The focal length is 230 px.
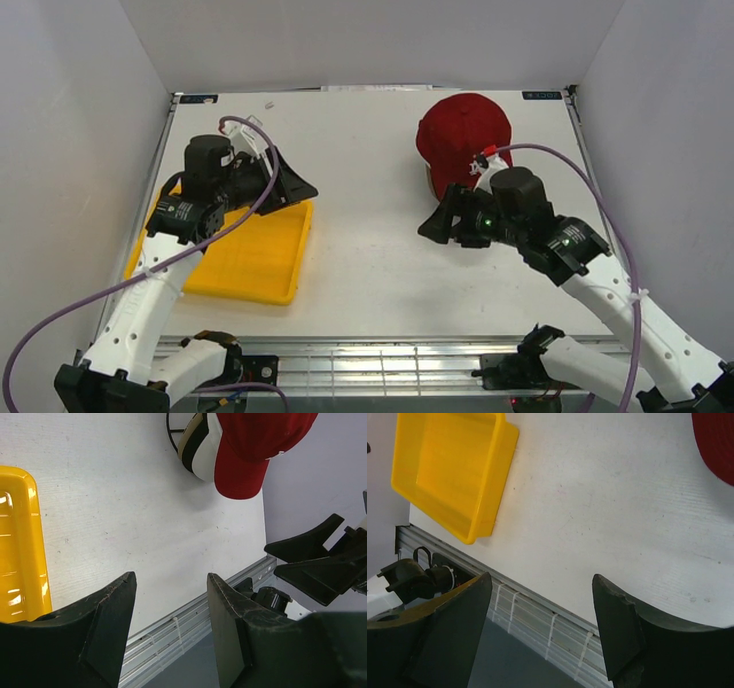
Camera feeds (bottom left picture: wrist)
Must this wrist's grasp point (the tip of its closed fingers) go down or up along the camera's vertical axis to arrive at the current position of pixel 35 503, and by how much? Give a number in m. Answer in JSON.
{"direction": "up", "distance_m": 0.073}

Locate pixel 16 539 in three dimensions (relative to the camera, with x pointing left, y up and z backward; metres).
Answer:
(0.210, 0.016, -0.286)

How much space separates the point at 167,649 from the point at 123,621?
0.421 m

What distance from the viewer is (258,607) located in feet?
0.288

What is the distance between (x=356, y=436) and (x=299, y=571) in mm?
550

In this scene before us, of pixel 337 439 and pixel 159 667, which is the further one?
pixel 337 439

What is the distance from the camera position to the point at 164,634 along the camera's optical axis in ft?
1.606

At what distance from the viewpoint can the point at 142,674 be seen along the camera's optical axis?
1.490 feet

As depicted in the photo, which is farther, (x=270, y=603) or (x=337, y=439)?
(x=337, y=439)

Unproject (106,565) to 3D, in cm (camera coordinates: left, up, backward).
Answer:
(12.5, -2.1, -38.6)

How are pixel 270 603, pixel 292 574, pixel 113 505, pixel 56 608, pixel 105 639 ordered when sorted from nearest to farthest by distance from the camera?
pixel 105 639, pixel 292 574, pixel 56 608, pixel 113 505, pixel 270 603

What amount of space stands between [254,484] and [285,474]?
385 millimetres

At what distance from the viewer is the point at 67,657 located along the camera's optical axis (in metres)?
0.061

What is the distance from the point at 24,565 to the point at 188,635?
38.9cm

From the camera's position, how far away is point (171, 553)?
0.490m

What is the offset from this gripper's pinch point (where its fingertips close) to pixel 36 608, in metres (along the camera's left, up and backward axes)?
(0.170, -0.052, -0.124)

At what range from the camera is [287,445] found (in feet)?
1.128

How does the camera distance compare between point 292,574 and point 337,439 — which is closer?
point 292,574

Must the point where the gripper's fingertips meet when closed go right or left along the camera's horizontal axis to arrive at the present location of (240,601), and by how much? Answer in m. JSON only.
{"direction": "right", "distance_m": 0.031}

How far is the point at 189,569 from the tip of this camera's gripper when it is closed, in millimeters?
383

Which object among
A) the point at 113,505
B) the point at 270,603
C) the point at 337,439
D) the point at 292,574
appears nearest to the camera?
the point at 292,574

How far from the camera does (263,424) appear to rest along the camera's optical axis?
1.031 ft

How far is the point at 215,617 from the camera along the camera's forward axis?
0.360ft

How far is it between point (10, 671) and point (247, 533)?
27.84 inches

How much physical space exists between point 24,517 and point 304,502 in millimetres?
756

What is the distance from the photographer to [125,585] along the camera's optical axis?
0.119 m

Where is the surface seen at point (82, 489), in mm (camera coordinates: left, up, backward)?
(152, 99, -351)
